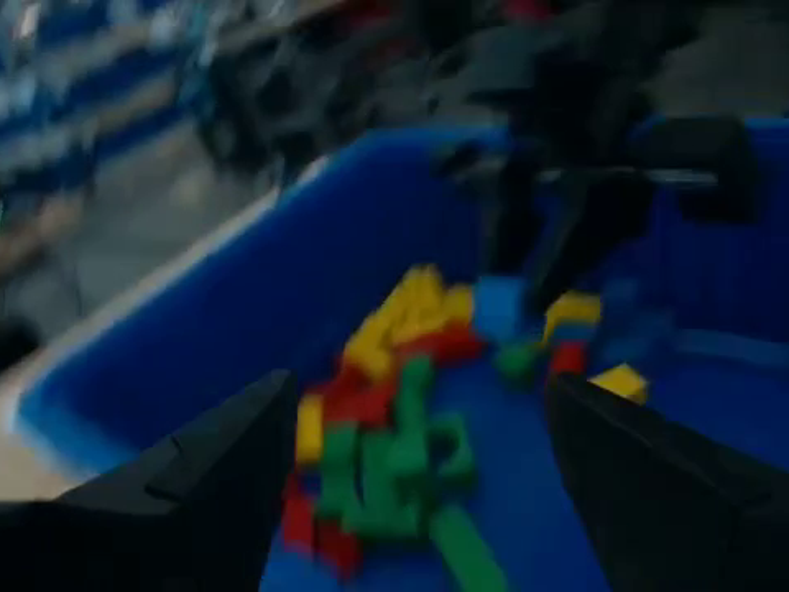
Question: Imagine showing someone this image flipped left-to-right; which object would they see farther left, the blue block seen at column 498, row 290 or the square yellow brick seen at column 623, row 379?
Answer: The square yellow brick.

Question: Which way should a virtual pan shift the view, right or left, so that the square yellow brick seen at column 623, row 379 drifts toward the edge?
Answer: Left.

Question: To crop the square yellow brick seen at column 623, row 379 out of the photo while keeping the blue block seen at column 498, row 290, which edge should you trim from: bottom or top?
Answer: Bottom.

